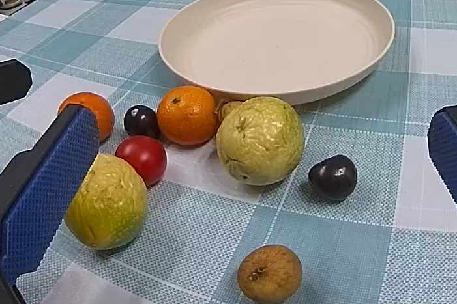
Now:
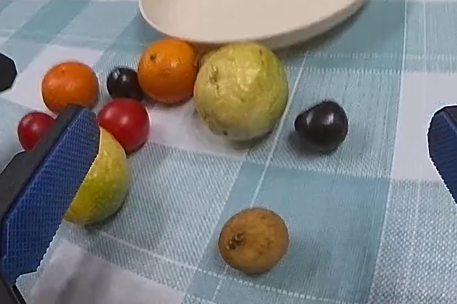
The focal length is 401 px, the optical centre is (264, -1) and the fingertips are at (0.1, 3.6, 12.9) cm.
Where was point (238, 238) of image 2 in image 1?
[260, 271]
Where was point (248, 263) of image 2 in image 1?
[266, 294]
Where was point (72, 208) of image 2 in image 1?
[94, 233]
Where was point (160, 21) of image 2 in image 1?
[180, 67]
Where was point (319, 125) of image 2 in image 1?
[331, 177]
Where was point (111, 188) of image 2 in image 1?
[133, 219]
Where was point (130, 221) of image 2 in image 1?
[144, 251]
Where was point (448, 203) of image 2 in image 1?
[444, 249]
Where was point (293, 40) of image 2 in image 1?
[308, 99]
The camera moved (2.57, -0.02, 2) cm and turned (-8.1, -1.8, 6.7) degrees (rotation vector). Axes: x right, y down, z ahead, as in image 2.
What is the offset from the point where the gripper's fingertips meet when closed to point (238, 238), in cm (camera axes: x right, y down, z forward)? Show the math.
Same point in image 1: (260, 271)
Lens distortion: too large to triangulate
Depth by eye ≈ 13.8 cm
Right of the camera ≈ -1.0 cm
Down from the camera ≈ 9.5 cm
Offset = (right, down, depth) - fingertips = (-1.0, 9.5, 13.8) - (0.1, 3.6, 12.9) = (-1.1, 5.9, 0.9) cm
If I closed now, would that point be between the fingertips? no
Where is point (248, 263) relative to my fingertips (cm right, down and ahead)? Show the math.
Same point in image 1: (266, 294)
Lens distortion: too large to triangulate
Depth by eye ≈ 13.5 cm
Right of the camera ≈ -0.6 cm
Down from the camera ≈ 10.6 cm
Offset = (right, down, depth) - fingertips = (-0.6, 10.6, 13.5) - (0.1, 3.6, 12.9) = (-0.7, 7.0, 0.6) cm
If I closed now, would that point be between the fingertips? no
